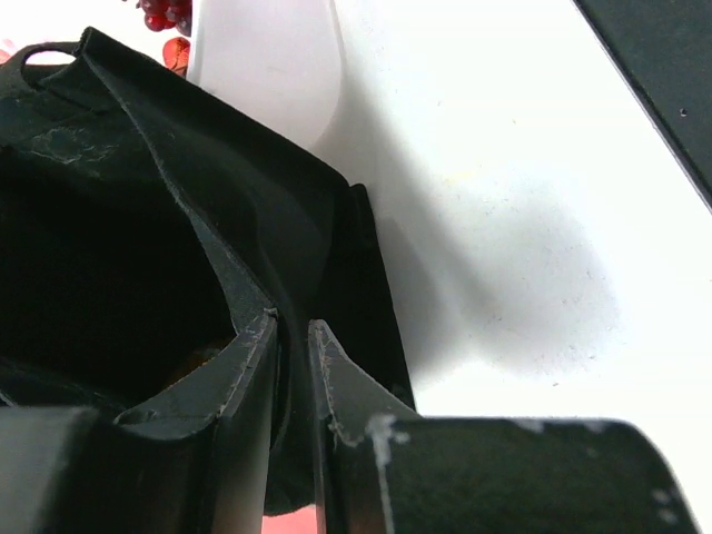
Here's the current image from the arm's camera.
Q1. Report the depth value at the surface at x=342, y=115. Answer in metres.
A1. 0.403 metres

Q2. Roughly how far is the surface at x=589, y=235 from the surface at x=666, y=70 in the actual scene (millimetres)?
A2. 85 millimetres

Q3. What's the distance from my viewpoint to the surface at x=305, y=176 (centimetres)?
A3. 30.8 centimetres

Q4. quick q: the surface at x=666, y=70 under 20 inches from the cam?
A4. yes

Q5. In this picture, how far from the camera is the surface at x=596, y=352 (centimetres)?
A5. 27.4 centimetres

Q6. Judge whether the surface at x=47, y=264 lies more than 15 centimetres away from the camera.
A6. yes

